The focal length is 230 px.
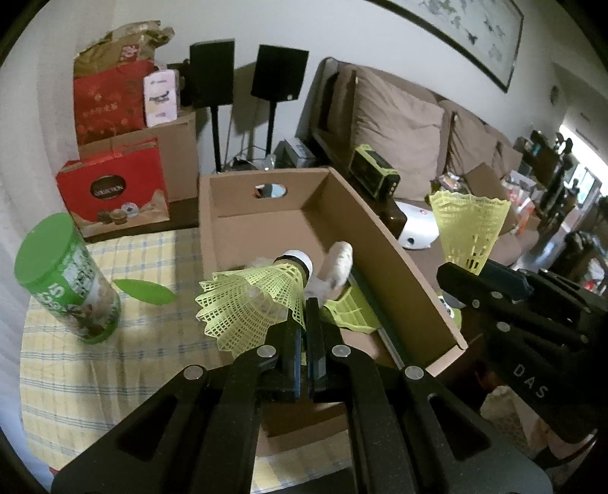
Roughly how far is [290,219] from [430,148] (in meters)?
0.929

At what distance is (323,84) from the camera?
87.1 centimetres

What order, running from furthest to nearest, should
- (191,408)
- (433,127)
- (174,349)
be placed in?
(433,127), (174,349), (191,408)

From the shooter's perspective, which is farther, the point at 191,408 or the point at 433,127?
the point at 433,127

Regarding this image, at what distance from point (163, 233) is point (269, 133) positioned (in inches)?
30.18

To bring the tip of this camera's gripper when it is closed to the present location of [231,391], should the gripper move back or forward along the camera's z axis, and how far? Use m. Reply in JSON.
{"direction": "back", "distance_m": 0.074}

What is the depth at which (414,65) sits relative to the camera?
2.886 ft

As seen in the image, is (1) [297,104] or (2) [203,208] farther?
(1) [297,104]

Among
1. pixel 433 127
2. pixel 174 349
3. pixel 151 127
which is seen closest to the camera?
pixel 174 349

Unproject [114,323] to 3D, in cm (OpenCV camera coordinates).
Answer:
(-25.0, 10.4, 22.5)

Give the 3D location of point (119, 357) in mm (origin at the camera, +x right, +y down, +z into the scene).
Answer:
(-227, 139, 199)

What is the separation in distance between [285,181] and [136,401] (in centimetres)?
40.3

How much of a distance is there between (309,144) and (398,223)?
27.00 inches

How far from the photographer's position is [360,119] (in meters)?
0.810

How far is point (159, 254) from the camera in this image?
12.72 inches

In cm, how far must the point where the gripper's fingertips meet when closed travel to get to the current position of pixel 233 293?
4.4

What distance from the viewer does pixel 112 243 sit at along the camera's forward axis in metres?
0.313

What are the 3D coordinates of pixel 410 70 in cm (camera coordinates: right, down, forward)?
(58.4, -94.9, 90.7)

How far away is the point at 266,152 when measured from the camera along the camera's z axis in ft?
3.343

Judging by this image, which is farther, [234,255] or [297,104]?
[297,104]

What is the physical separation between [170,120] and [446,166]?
4.376ft

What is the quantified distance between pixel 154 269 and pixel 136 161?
0.361m

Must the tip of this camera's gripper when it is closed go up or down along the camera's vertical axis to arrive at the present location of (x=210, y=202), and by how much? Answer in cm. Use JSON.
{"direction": "up", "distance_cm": 9.6}

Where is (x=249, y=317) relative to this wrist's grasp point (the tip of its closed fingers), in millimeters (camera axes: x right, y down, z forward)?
(-32, 8, 5)

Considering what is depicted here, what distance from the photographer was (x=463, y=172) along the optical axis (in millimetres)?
1096

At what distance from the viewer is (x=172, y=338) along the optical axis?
0.241 meters

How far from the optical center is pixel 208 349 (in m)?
0.244
